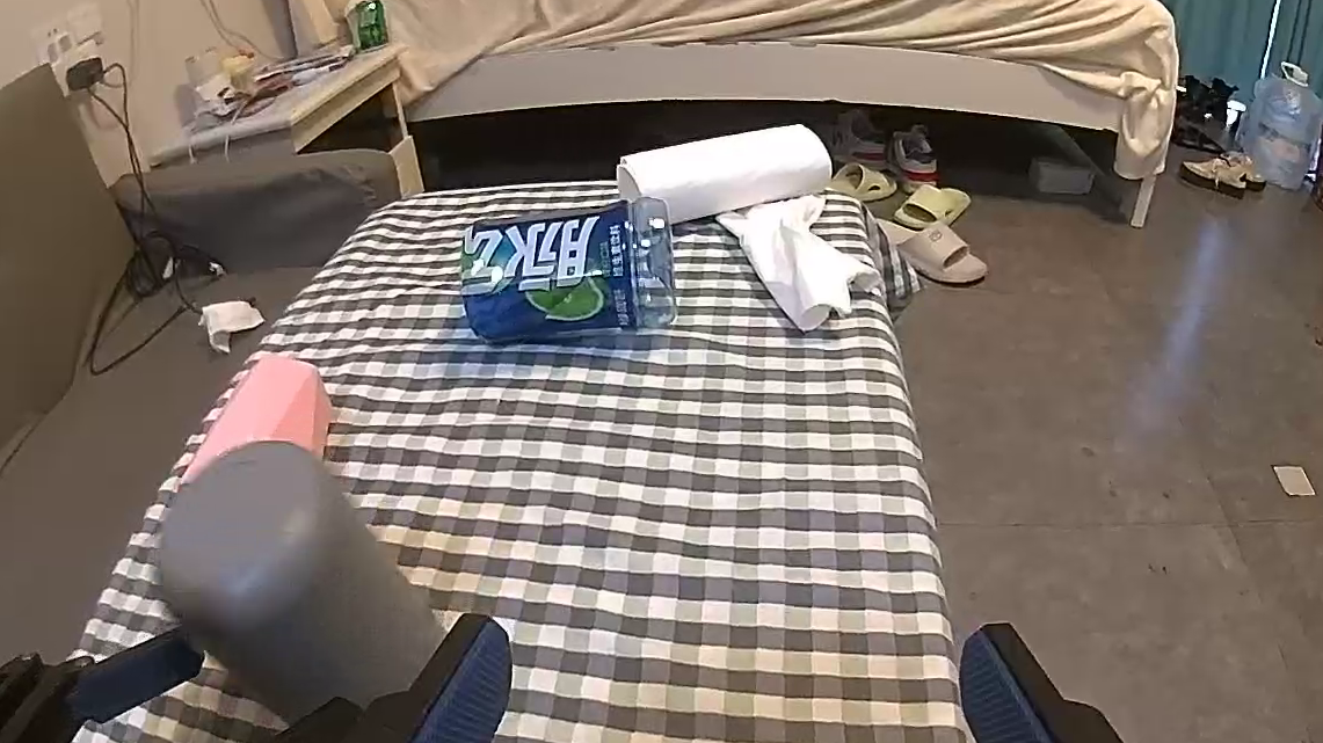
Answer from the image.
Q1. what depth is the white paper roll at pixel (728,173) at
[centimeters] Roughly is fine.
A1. Close to 46 cm.

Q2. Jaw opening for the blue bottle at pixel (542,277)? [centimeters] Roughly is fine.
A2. 6 cm

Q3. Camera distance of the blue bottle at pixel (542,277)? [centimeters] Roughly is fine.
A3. Maybe 34 cm.

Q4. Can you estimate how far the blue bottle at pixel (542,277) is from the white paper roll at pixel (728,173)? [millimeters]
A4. approx 174 mm

